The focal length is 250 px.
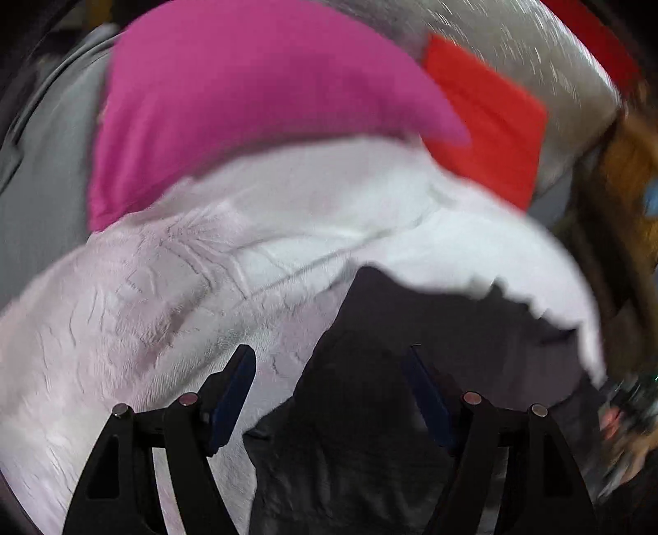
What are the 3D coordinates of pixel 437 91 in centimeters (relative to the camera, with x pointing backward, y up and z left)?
(-21.4, 22.3, -12.7)

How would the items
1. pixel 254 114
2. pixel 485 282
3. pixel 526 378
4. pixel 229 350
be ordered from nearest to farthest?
pixel 254 114
pixel 229 350
pixel 526 378
pixel 485 282

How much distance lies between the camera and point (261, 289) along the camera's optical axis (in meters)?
0.212

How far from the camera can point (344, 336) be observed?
0.640ft

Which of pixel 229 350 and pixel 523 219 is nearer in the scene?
pixel 229 350

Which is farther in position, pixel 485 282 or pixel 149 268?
pixel 485 282

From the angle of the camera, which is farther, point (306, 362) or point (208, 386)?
point (306, 362)

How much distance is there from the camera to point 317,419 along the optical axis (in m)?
0.151

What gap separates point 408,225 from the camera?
307 millimetres

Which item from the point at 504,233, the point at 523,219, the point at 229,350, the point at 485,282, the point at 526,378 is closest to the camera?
the point at 229,350

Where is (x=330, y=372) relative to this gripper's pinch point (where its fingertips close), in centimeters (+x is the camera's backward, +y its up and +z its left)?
(-4.4, -3.1, -0.1)

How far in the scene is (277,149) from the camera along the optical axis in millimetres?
231

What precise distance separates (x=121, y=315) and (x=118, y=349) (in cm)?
3.0

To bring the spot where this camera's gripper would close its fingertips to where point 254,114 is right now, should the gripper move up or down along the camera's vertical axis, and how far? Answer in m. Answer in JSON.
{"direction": "up", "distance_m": 0.140}

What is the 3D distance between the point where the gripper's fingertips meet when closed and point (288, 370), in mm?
69

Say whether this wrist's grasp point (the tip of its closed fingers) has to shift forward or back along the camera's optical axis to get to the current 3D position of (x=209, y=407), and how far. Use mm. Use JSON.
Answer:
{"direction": "back", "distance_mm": 63}

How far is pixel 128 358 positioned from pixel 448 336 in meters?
0.277

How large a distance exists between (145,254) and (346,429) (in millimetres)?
233

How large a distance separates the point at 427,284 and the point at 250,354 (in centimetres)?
22.0

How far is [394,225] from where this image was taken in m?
0.295

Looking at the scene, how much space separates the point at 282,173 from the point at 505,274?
1.151 ft

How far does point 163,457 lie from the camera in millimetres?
117

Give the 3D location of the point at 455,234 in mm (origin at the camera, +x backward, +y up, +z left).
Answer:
(-333, 69, -185)

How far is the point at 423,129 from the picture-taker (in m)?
0.212

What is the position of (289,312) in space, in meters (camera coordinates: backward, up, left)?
(-0.207, -0.026, 0.034)

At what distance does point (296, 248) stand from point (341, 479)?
0.206m

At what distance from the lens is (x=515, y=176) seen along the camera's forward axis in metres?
0.456
